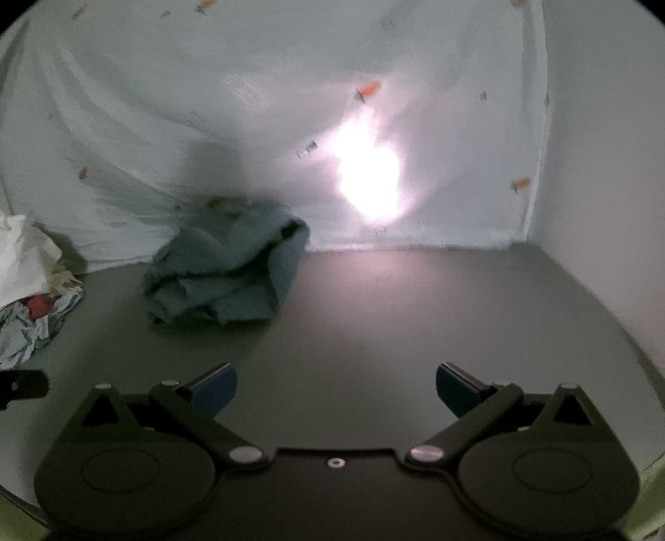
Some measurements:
Question: Does the point at column 139, row 220 lie beyond 40 centimetres of the camera? True or false?
Answer: true

Question: What's the 3D distance the point at column 404, row 68 to the point at column 505, row 87? Give it in cm.
Answer: about 27.9 centimetres

Question: Give me the range from the camera to the point at column 565, row 263. Give it in cm.
Answer: about 69.3 centimetres

Question: What's the range from the camera to the point at column 387, row 140? Give it in cm.
Answer: about 68.0 centimetres

Question: Which is closer to where the photo was taken from, the point at column 534, row 227 or the point at column 404, row 68?
Answer: the point at column 404, row 68

Question: I'm trying to figure out if the point at column 505, row 87 or the point at column 88, row 403 is closer to the camera. Which?
Answer: the point at column 88, row 403

Question: How distant is the point at column 534, row 227 from the point at column 139, row 220? Give it in cm.
Answer: about 117.2 centimetres

Question: Next, the distance between the point at column 565, row 263 and the point at column 88, row 403. Give it in cm.
Answer: about 94.2 centimetres

